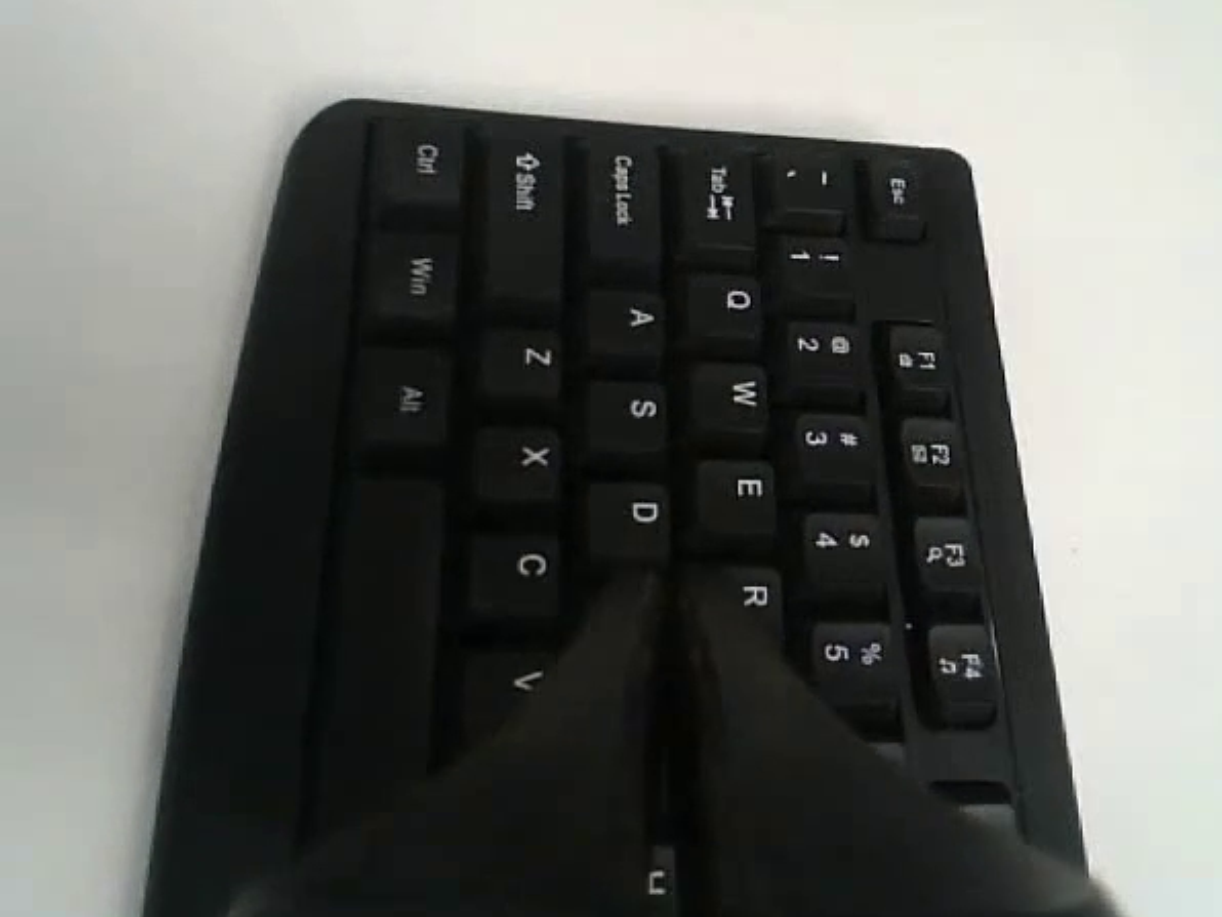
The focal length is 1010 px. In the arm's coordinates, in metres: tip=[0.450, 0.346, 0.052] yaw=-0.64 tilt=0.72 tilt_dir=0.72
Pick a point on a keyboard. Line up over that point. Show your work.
Keyboard: pixel (554, 353)
Where the gripper would land: (593, 717)
Offset right in the picture ≈ -0.011 m
Offset up in the picture ≈ 0.060 m
Picture right, in the arm's axes = (cos(yaw), sin(yaw)) = (cos(-0.64), sin(-0.64)) = (0.802, -0.597)
Picture up, in the arm's axes = (-sin(yaw), cos(yaw)) = (0.597, 0.802)
Move = offset right * picture right + offset up * picture up = -0.011 * (0.802, -0.597) + 0.060 * (0.597, 0.802) = (0.027, 0.055) m
New position = tip + move = (0.450, 0.346) + (0.027, 0.055) = (0.477, 0.401) m
Distance to move = sqrt(0.027^2 + 0.055^2) = 0.061 m
Lined up to begin with (within 0.02 m)? 0.061 >= 0.02, so no
